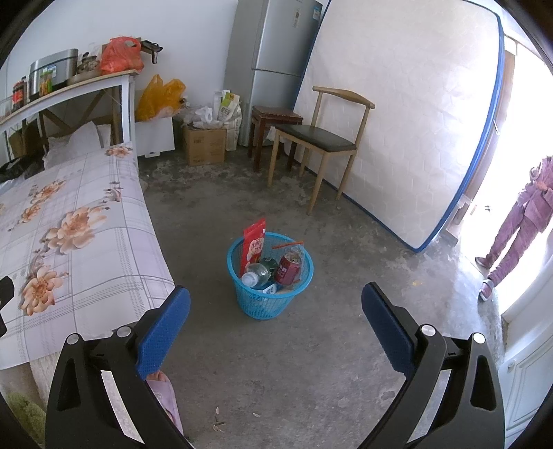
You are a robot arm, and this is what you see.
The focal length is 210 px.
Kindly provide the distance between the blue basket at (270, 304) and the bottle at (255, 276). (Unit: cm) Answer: 10.3 centimetres
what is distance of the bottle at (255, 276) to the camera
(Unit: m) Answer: 0.562 metres
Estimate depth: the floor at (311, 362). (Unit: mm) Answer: 599 millimetres
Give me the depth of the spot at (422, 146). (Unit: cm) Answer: 93.7 centimetres
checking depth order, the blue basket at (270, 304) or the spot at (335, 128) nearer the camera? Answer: The blue basket at (270, 304)
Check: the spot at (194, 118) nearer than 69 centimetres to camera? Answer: Nope
